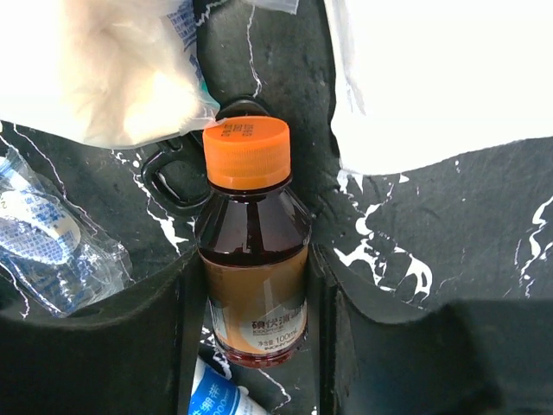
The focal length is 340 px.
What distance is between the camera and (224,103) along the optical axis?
0.425 ft

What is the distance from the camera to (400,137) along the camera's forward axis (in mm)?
129

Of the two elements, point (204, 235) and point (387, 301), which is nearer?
point (387, 301)

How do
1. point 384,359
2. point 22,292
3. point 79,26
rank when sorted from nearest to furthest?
point 384,359
point 79,26
point 22,292

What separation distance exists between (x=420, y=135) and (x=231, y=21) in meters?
0.08

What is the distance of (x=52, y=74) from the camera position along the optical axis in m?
0.08

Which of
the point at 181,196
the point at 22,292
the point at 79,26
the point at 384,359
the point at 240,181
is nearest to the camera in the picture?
the point at 384,359

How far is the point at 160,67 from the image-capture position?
9.7cm

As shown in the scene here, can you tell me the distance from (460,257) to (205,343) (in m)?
0.15

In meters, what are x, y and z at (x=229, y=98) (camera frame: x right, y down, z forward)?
(-0.018, -0.043, 0.129)

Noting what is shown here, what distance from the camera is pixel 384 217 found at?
0.15 meters

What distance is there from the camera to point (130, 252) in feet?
0.56

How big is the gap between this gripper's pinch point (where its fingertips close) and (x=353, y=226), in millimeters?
46

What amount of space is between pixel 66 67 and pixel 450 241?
0.16m

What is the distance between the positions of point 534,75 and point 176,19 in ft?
0.36

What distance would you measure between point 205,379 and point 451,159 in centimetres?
17.5

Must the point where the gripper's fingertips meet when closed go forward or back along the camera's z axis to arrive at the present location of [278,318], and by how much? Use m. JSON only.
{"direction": "back", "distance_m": 0.022}

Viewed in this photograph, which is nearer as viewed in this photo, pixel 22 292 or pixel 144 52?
pixel 144 52

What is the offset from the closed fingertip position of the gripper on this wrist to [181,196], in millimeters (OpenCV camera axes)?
(-35, -23, 2)

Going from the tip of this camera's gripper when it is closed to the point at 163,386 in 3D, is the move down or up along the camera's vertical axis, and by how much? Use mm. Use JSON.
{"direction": "down", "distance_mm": 25}

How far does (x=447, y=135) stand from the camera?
12.5cm

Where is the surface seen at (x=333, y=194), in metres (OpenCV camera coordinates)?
(0.025, -0.007, 0.149)

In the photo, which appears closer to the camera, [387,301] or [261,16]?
[387,301]

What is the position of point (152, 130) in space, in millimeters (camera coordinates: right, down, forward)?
(-40, -26, 110)

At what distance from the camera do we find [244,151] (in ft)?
0.33

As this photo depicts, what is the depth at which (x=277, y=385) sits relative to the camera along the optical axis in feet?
0.74

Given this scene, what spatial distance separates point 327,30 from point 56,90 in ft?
0.28
